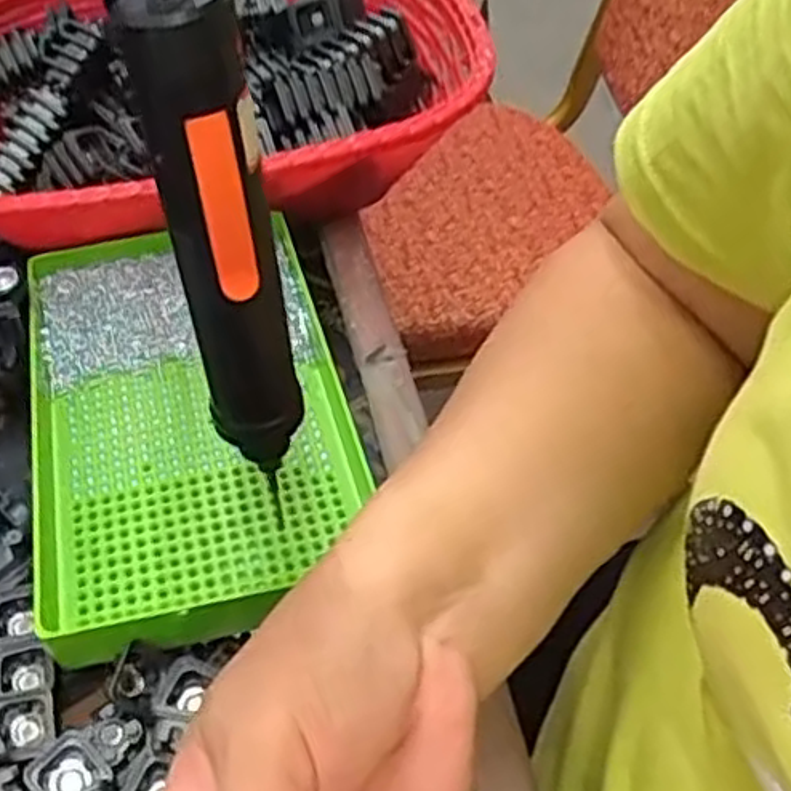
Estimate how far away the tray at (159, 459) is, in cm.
47.1
